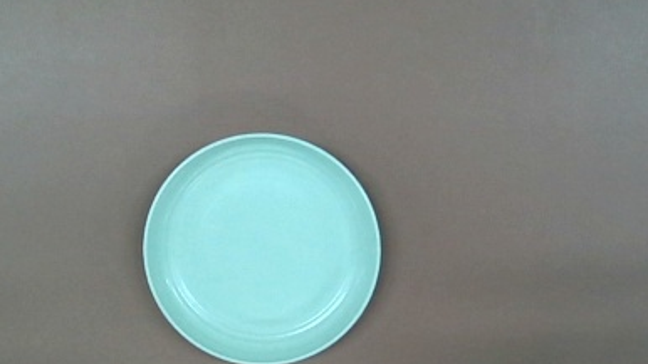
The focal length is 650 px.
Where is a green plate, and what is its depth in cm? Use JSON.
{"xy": [262, 230], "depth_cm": 56.1}
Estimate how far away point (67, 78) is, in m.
0.547
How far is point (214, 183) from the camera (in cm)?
55.3
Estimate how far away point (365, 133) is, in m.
0.554
